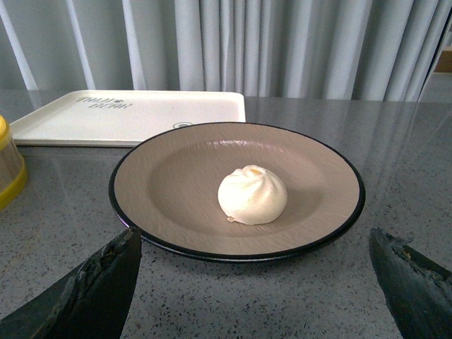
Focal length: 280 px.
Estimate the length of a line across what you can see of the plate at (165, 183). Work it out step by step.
Physical size ≈ 20.5 cm
Edge pixels: (109, 187), (364, 198)
Size in pixels = √((364 − 109)² + (198 − 187)²) = 255 px
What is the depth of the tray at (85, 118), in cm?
47.8
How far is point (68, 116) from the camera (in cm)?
52.5
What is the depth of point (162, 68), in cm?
65.7
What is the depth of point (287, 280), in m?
0.21
